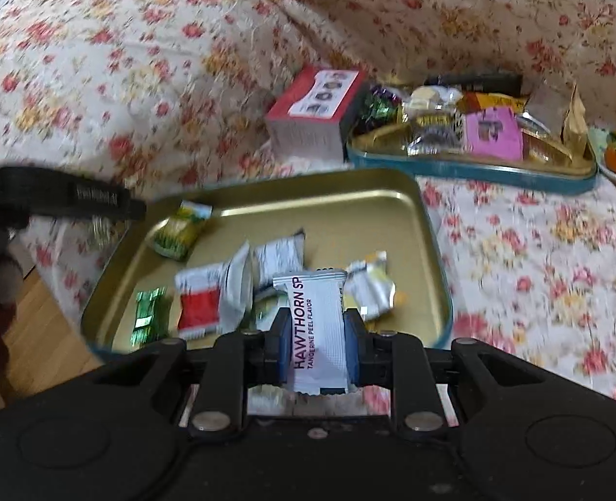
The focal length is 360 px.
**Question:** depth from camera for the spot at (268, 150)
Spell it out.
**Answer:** Fifty centimetres

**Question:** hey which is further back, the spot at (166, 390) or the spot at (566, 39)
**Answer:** The spot at (566, 39)

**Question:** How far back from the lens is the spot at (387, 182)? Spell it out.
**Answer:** Thirty-seven centimetres

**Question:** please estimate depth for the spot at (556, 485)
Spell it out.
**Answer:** Four centimetres

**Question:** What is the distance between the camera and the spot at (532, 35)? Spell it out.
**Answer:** Thirty-four centimetres

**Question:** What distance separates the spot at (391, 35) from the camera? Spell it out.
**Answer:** Forty-seven centimetres

